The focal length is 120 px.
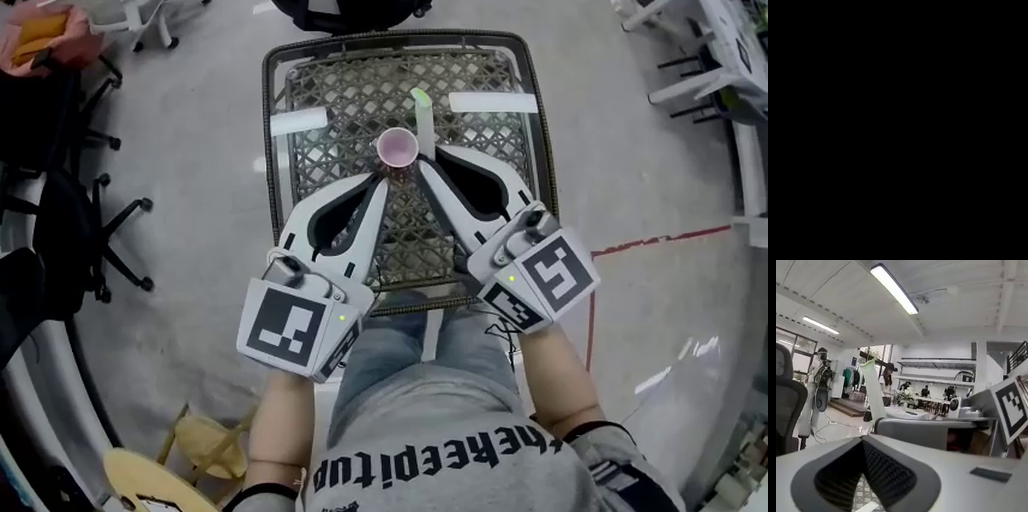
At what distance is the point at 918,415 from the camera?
1.832 meters

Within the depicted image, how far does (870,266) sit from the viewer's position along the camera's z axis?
4.222 ft

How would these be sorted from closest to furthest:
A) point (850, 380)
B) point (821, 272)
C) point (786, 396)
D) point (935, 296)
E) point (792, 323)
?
point (786, 396)
point (821, 272)
point (935, 296)
point (792, 323)
point (850, 380)

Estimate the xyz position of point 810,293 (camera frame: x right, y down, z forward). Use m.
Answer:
(-1.811, -2.056, 1.759)

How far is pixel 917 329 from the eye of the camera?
302.3 cm

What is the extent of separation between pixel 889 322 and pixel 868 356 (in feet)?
6.505

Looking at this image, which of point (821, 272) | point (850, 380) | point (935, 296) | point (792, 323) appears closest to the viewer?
point (821, 272)

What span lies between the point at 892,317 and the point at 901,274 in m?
1.354

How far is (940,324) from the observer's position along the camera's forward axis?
304.8 centimetres

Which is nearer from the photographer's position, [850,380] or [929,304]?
[929,304]

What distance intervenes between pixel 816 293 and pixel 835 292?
479mm

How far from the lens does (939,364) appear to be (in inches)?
115.85

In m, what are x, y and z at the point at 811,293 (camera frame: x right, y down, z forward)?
(-1.788, -2.049, 1.763)

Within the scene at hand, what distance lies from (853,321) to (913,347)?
3080 mm

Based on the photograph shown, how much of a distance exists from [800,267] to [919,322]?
2825mm

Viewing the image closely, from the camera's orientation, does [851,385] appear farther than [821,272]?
Yes

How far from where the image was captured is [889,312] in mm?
2699

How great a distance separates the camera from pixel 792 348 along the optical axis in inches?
121.64

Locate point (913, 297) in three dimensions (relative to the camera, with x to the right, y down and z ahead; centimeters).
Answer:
(29.4, -152.5, 198.1)

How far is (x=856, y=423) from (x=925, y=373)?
10.900 ft

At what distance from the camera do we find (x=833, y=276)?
146.1cm

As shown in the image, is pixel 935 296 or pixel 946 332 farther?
pixel 946 332

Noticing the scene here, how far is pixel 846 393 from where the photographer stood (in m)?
4.936
